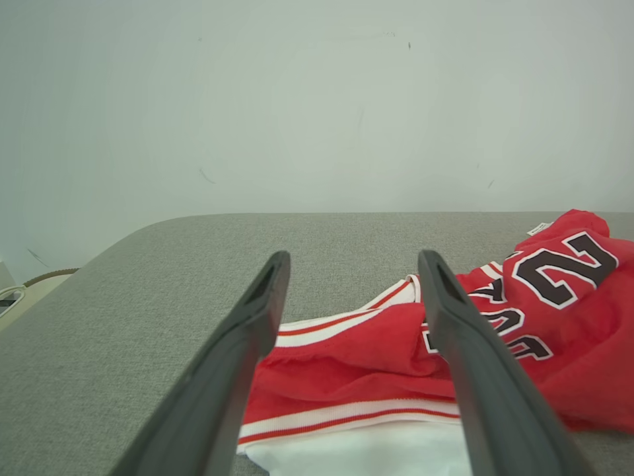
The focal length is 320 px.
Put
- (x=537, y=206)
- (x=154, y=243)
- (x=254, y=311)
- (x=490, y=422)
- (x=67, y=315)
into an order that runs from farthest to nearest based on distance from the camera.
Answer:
(x=537, y=206), (x=154, y=243), (x=67, y=315), (x=254, y=311), (x=490, y=422)

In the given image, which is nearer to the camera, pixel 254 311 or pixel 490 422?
pixel 490 422

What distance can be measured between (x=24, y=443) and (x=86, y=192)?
0.614 metres

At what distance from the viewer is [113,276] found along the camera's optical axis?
1.186ft

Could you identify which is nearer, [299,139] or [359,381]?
[359,381]

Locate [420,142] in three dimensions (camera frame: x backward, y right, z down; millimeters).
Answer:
(-585, 192, -178)

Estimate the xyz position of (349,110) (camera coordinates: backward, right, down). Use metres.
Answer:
(-0.578, 0.058, -0.229)

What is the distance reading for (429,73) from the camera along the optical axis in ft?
1.767

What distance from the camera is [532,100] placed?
1.748 ft

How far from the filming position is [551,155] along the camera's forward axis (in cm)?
56.5

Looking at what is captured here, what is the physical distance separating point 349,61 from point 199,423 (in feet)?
1.957

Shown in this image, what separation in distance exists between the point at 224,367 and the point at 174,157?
0.656 metres

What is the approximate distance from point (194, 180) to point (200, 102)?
0.148 meters

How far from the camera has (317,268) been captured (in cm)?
32.7

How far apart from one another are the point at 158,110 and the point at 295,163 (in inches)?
10.40

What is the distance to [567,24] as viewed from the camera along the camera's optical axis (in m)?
0.481

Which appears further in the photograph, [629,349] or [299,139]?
[299,139]

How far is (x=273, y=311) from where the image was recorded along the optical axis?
0.290 ft

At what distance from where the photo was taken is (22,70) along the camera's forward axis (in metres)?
0.607

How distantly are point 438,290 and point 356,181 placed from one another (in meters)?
0.558

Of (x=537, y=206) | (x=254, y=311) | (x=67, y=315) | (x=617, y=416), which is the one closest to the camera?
(x=254, y=311)

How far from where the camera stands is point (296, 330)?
0.207 metres

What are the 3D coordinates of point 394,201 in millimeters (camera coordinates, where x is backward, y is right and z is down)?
(-635, 156, -73)
